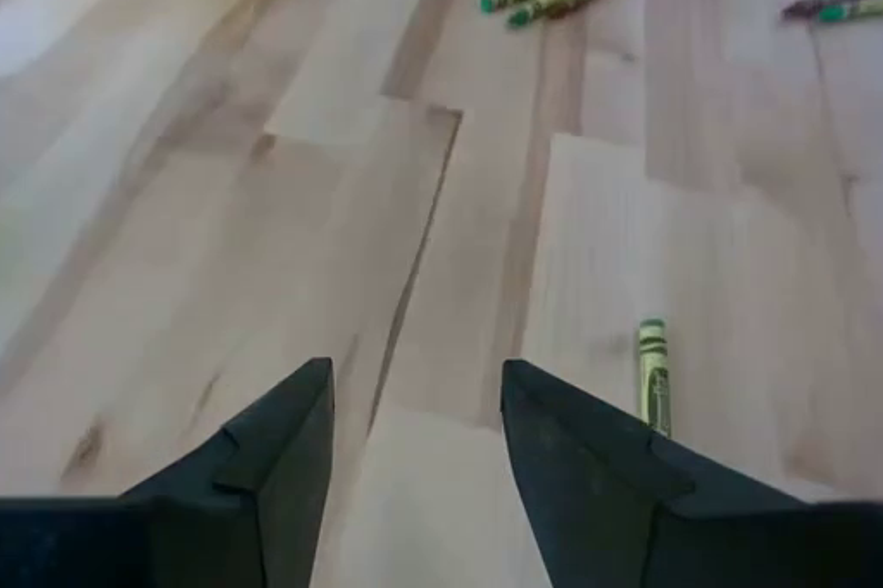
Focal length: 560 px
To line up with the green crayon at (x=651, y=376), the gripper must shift right.
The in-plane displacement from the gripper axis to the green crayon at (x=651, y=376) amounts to 8.6 cm to the right and 3.8 cm down.
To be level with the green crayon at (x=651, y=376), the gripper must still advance 7.1 cm.
